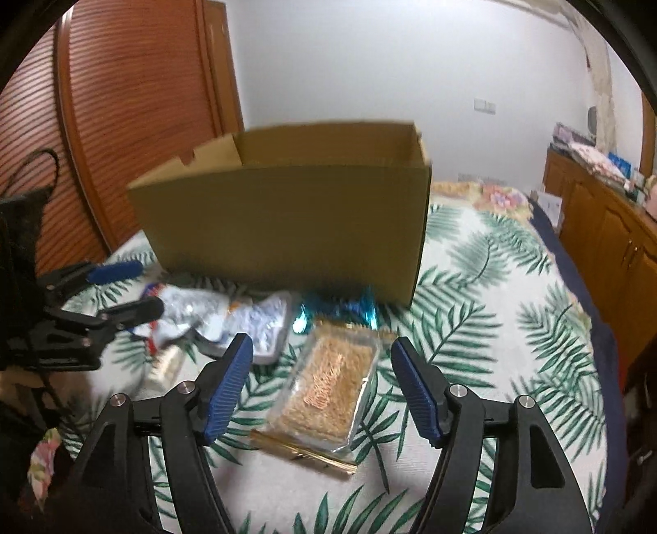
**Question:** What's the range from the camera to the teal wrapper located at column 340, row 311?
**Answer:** Close to 191 mm.

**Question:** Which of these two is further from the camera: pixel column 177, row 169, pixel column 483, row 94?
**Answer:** Pixel column 483, row 94 is farther.

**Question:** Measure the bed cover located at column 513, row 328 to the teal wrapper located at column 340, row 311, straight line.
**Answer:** Close to 154 mm.

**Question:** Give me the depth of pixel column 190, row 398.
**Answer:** Somewhere near 67 mm.

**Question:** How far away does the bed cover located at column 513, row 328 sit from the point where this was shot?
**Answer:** 169 mm.

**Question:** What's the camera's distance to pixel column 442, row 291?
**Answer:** Roughly 216 mm.

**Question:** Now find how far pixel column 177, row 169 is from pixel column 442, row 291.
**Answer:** My estimate is 352 mm.

